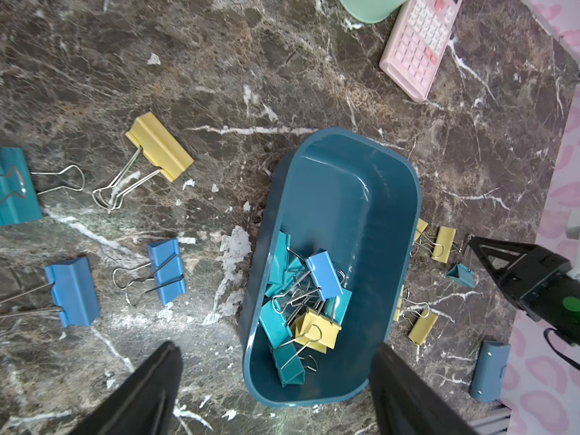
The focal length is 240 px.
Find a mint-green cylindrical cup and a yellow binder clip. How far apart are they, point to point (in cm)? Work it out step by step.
Mint-green cylindrical cup: pixel (375, 15), depth ≈ 27.6 cm
Yellow binder clip: pixel (150, 136), depth ≈ 19.5 cm
Offset in the image plane ≈ 26.3 cm
Depth offset = 27.6 - 19.5 = 8.1 cm
Straight-line distance = √(offset in the image plane² + depth offset²) = √(26.3² + 8.1²) = 27.5 cm
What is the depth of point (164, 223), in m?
0.227
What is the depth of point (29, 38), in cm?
17.6
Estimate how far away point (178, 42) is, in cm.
21.3
